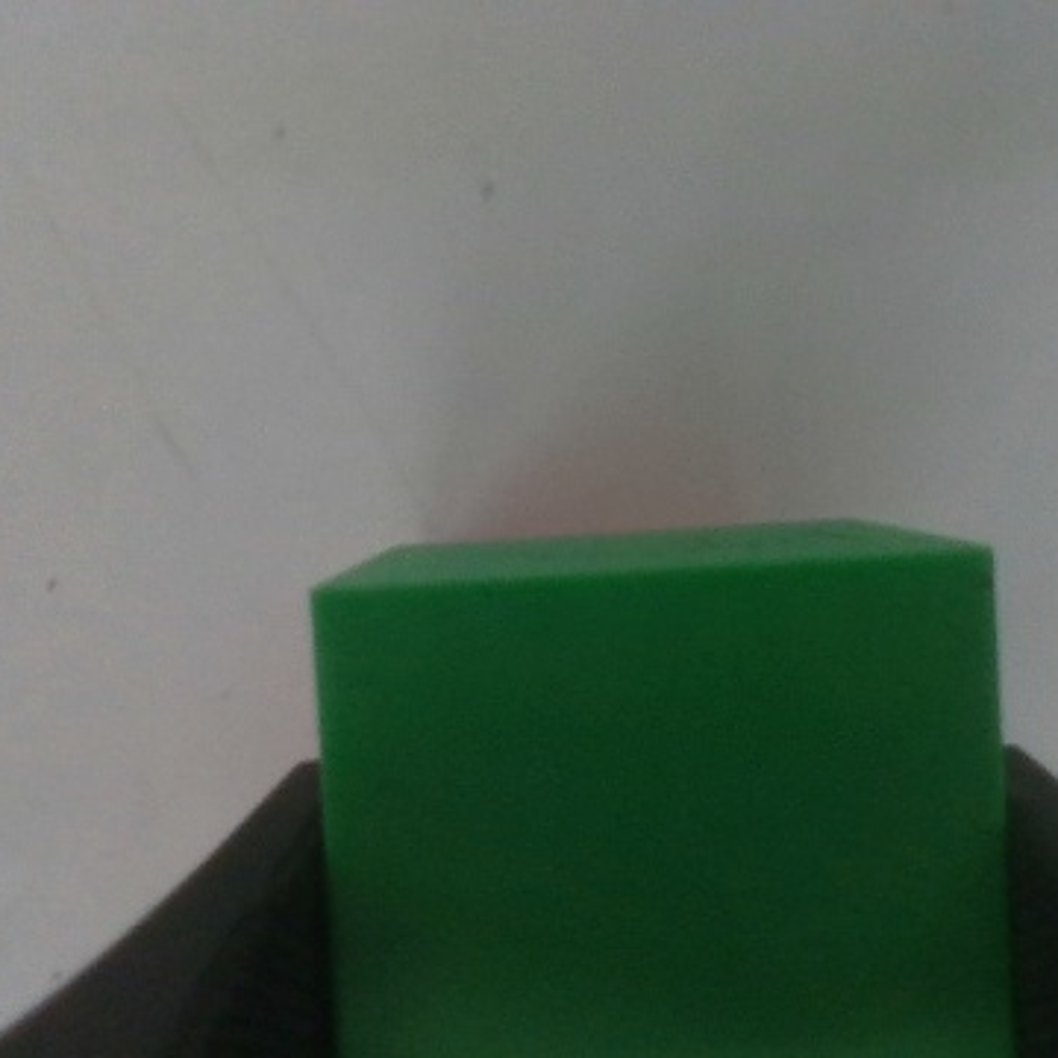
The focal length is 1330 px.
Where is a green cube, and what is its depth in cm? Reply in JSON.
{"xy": [662, 777], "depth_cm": 10.6}
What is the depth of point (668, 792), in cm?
10.6
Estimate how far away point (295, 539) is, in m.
0.192
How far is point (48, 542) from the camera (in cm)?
18.9
